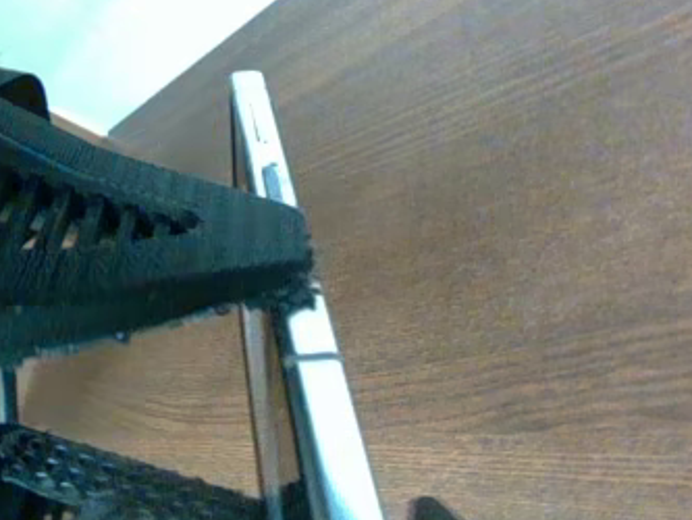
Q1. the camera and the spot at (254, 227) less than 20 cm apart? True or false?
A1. true

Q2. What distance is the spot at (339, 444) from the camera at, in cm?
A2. 7.8 cm

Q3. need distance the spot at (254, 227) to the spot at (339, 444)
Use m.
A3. 0.031 m

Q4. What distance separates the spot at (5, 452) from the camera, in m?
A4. 0.148 m

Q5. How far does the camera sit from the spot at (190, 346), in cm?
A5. 54.1 cm

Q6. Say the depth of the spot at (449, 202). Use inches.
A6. 15.4 in

